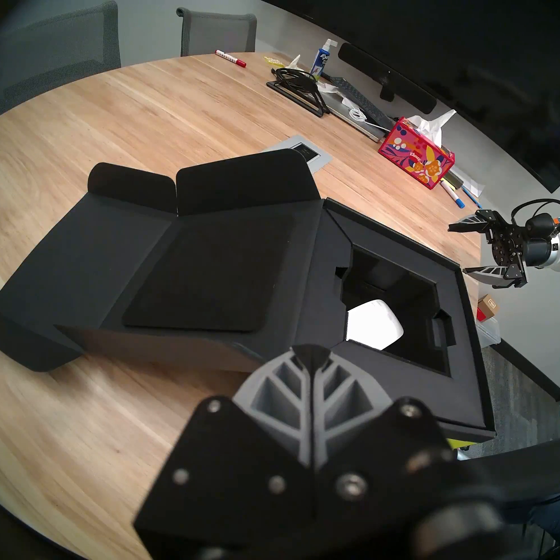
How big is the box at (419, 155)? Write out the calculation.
Real span ≈ 22.3 cm
Endpoints: (389, 133), (444, 173)
Apparent span = √((444 − 389)² + (173 − 133)²) = 68 px
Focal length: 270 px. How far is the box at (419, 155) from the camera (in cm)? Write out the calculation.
Depth = focal length × real span ÷ apparent span = 270 × 22.3 ÷ 68 = 88.5 cm
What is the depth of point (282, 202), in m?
0.326
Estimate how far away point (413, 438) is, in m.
0.062
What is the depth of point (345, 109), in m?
0.977
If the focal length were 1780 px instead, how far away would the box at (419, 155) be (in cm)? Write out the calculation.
Depth = focal length × real span ÷ apparent span = 1780 × 22.3 ÷ 68 = 583.7 cm
